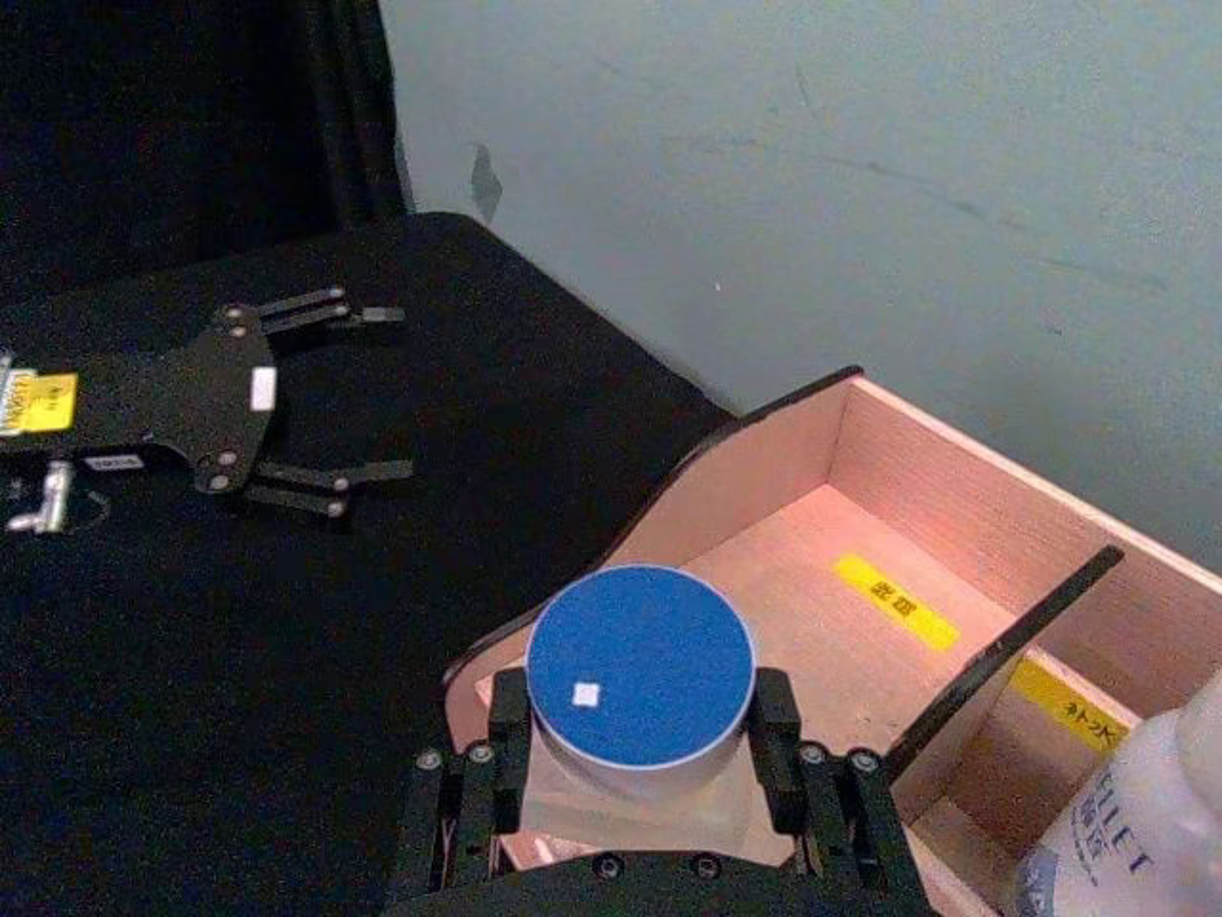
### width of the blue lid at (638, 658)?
About 4.5 cm.

